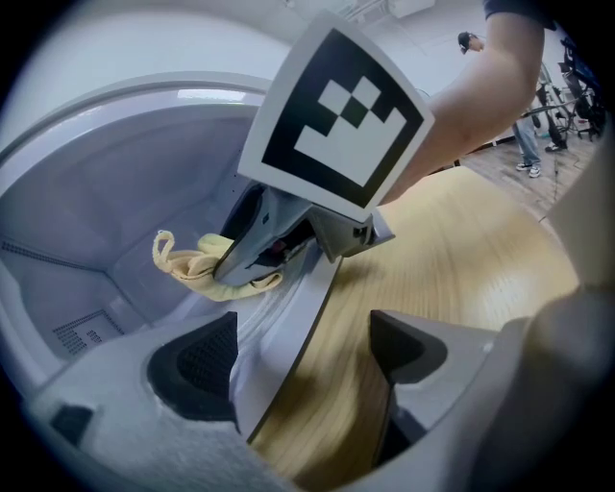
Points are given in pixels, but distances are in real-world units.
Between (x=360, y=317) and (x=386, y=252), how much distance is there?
8.7 centimetres

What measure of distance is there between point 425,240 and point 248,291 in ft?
0.679

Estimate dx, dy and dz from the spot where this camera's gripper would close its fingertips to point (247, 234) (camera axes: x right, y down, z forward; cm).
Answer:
(-5.7, -6.1, 0.3)

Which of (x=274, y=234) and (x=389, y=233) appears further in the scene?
(x=389, y=233)

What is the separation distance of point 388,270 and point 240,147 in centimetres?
26.4

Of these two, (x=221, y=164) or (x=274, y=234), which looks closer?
(x=274, y=234)

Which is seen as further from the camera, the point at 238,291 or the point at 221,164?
the point at 221,164

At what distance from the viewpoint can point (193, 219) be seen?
0.281 m

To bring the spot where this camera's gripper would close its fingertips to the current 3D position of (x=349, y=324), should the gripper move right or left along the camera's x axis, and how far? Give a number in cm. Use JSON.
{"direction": "right", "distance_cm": 2.8}

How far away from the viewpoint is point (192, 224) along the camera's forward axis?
11.01 inches

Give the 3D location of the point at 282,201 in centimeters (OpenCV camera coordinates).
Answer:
(-1.6, -2.7, 8.9)

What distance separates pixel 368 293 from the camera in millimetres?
132

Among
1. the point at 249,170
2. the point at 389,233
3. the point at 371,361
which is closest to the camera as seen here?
the point at 249,170

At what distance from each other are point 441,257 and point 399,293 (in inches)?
2.34

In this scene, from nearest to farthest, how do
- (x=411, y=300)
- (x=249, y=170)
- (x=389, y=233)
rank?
(x=249, y=170)
(x=411, y=300)
(x=389, y=233)

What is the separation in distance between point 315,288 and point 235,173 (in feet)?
0.799

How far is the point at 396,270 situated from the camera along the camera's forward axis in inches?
5.33

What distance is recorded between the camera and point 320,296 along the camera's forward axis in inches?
5.19

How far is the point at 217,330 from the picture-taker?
43 mm

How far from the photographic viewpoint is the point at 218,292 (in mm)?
141

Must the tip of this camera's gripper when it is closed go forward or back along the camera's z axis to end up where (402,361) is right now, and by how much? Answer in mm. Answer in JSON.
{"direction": "back", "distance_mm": 71}

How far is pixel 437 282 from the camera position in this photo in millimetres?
99

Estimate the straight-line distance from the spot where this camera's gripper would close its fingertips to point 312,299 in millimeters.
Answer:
17

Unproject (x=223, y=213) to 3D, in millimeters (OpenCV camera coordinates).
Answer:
(-208, -76, 325)

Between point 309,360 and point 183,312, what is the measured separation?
282 millimetres

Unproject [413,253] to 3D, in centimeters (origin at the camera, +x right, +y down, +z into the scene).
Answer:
(11.6, 1.0, 13.8)

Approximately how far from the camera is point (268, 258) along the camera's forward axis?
115mm
